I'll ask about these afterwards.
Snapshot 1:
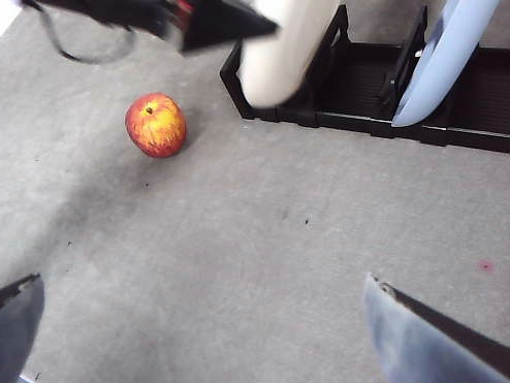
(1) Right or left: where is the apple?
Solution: Left.
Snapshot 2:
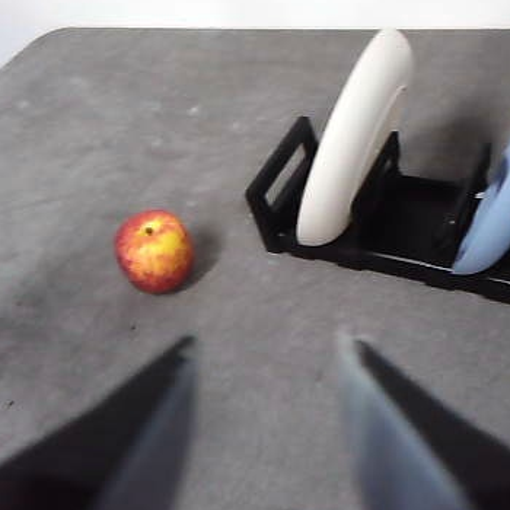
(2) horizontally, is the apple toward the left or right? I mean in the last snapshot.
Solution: Left.
